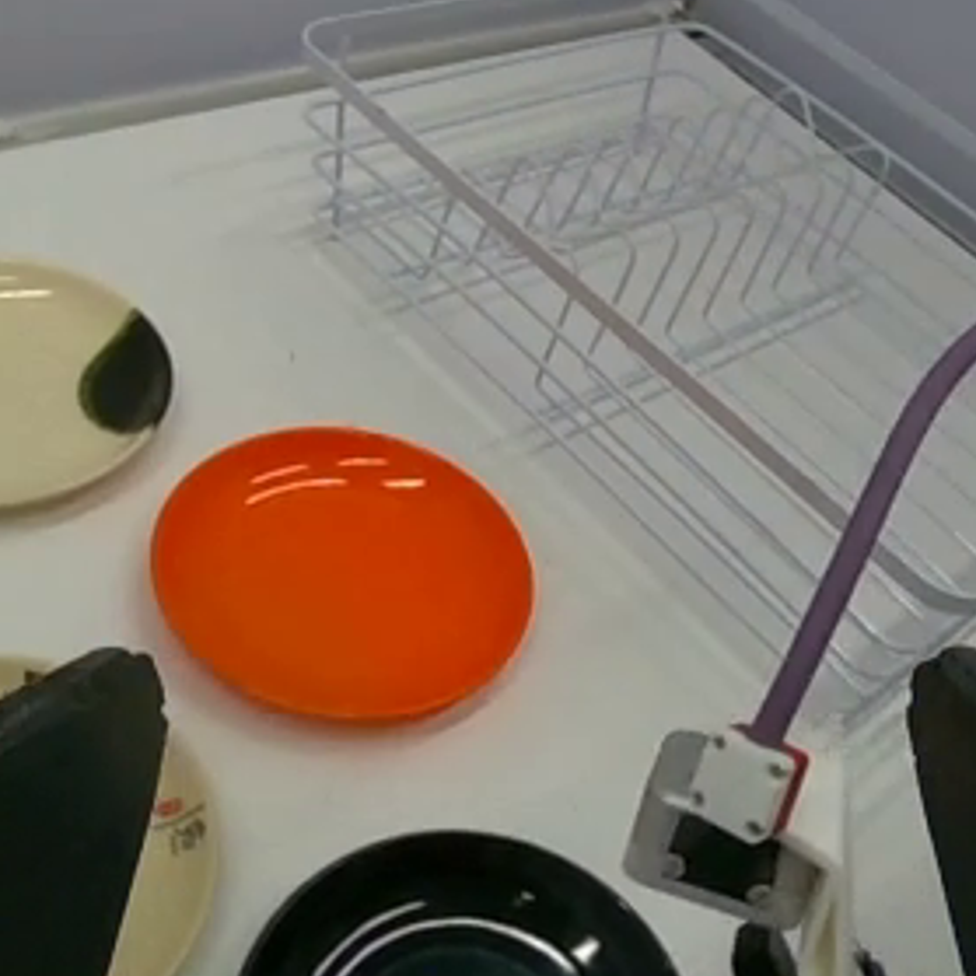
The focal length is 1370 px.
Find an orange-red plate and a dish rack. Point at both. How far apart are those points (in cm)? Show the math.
Orange-red plate: at (334, 568), depth ≈ 54.9 cm
Dish rack: at (690, 264), depth ≈ 77.8 cm
Difference in the image plane ≈ 22.8 cm
Depth difference = 77.8 − 54.9 = 22.9 cm
Distance = √(difference in the image plane² + depth difference²) = √(22.8² + 22.9²) = 32.3 cm
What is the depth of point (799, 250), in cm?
81.9
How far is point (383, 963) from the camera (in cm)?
43.9
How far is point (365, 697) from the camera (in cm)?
50.9
